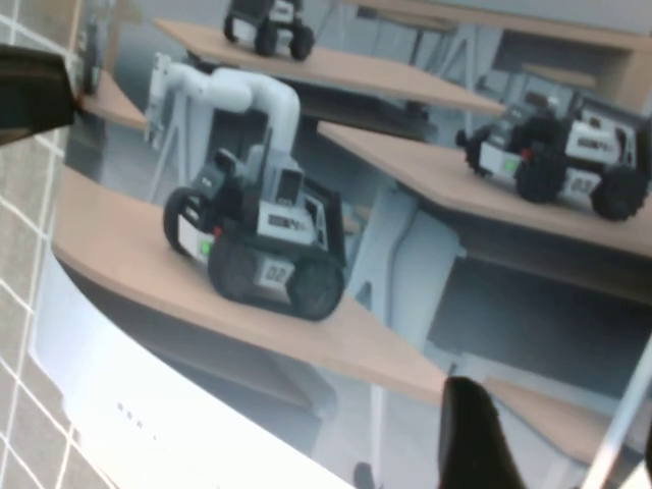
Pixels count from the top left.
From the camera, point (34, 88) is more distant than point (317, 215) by 0.04m.
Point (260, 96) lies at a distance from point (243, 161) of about 0.02m.
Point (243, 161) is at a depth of 0.17m.
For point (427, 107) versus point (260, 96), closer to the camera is point (427, 107).
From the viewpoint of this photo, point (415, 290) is 0.14m away.
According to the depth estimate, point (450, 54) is 0.13m from the camera.
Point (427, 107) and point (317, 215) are 0.04m apart.
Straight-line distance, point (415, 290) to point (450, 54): 0.05m.
